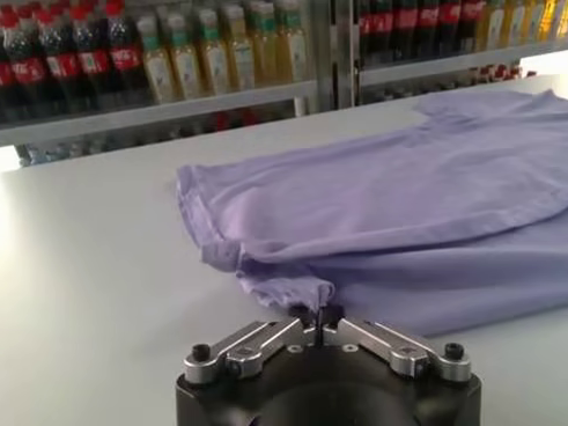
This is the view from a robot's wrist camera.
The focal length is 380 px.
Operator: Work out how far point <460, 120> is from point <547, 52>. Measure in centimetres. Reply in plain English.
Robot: Straight-line distance, point <460, 120> to point <547, 52>: 100.4cm.
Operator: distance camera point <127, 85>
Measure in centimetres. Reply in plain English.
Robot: From the lens, point <127, 85> is about 95.3cm away.
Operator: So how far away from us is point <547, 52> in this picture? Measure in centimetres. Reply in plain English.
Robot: The distance from the camera to point <547, 52> is 118.1cm.
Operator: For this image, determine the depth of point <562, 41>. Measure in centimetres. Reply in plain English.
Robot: The depth of point <562, 41> is 118.1cm.
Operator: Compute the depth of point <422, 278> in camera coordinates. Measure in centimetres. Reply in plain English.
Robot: The z-distance from the camera to point <422, 278> is 26.2cm.
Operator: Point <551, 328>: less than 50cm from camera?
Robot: yes
